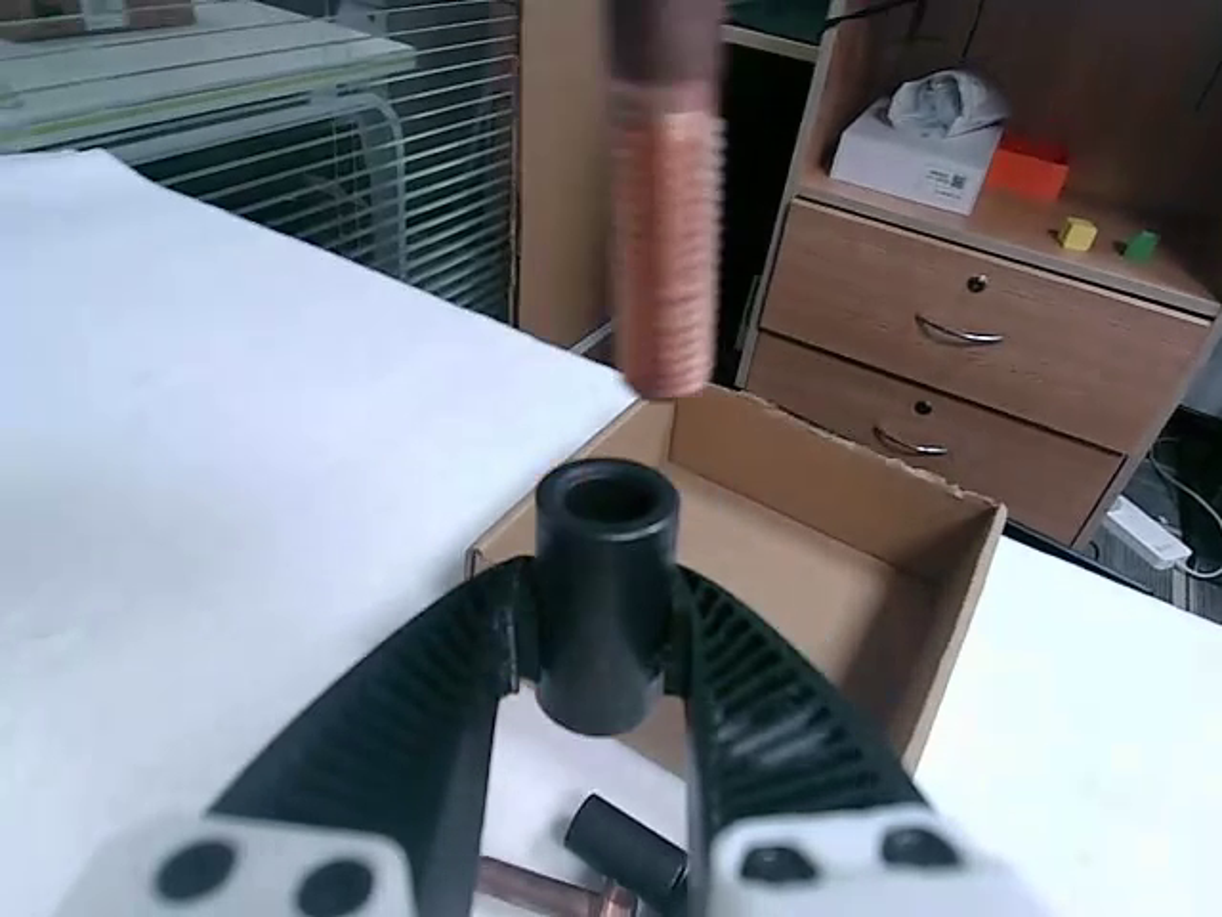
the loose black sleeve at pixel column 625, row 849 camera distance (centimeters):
24.8
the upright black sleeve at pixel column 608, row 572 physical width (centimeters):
1.9
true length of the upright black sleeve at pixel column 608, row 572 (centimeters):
4.3
